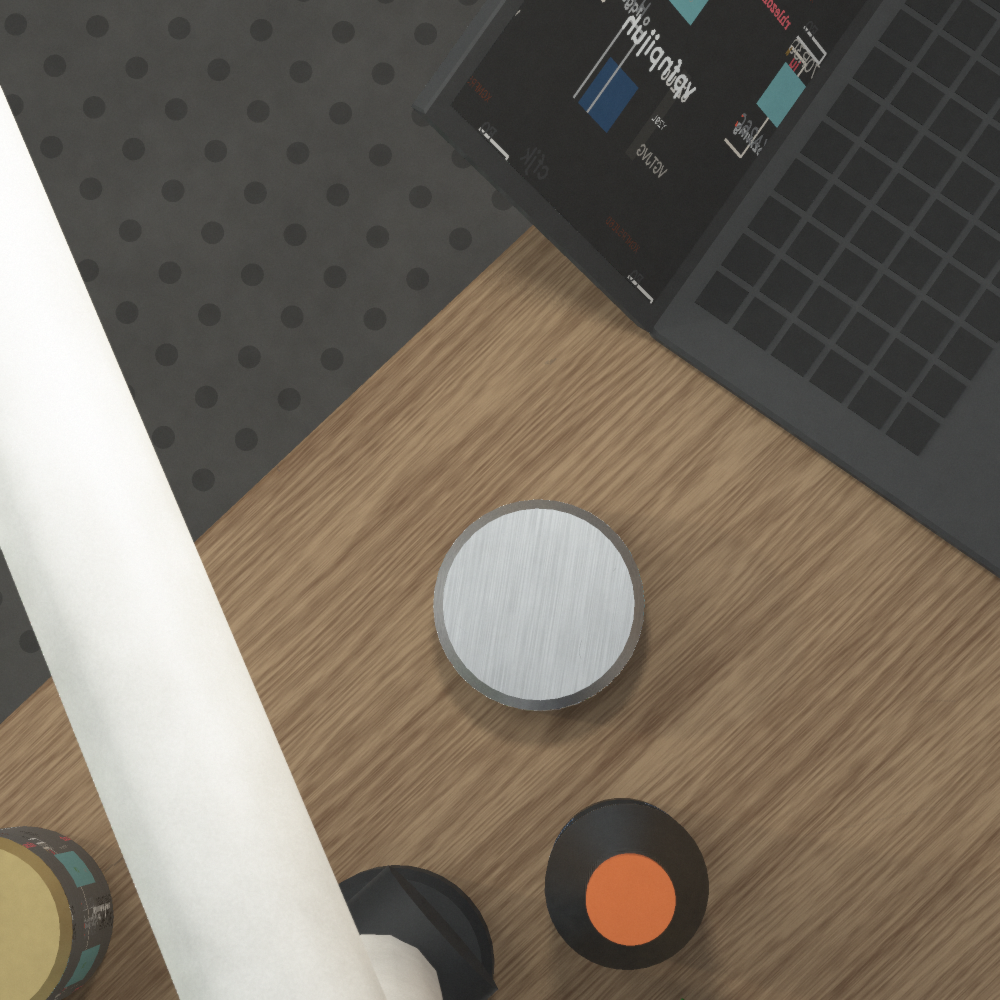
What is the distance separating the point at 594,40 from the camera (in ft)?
3.786

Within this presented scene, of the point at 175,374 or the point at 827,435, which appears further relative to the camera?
the point at 175,374

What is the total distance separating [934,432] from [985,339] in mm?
44

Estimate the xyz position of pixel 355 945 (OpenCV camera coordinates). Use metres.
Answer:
(-0.035, 0.108, 0.743)

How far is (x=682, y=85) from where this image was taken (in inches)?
47.27

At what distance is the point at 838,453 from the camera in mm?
1251

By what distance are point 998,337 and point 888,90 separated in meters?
0.112

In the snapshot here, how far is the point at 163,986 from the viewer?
4.111 feet

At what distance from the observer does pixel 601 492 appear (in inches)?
49.77

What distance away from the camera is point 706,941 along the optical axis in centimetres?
124.9

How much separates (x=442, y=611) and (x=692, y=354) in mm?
149

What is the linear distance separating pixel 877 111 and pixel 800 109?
3.2 cm

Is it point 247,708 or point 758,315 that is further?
point 758,315

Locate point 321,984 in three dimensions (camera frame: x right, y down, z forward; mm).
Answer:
(-42, 115, 727)

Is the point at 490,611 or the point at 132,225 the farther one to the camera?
the point at 132,225

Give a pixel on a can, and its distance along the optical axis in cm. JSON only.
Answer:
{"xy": [538, 605], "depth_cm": 122.6}

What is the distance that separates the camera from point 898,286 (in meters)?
1.255

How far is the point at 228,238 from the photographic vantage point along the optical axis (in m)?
2.031
